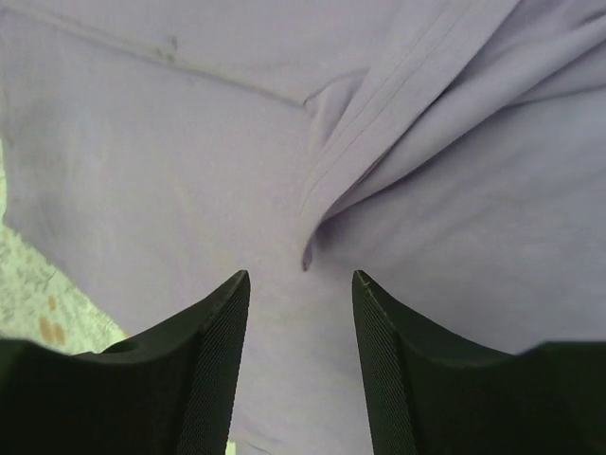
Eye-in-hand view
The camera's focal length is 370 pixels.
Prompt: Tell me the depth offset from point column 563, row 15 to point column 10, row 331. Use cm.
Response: 41.8cm

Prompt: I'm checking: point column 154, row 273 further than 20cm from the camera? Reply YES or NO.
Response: YES

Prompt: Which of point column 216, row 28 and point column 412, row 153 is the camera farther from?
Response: point column 216, row 28

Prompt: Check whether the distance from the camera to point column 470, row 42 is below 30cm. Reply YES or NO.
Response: YES

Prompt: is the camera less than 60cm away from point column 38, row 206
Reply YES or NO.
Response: YES

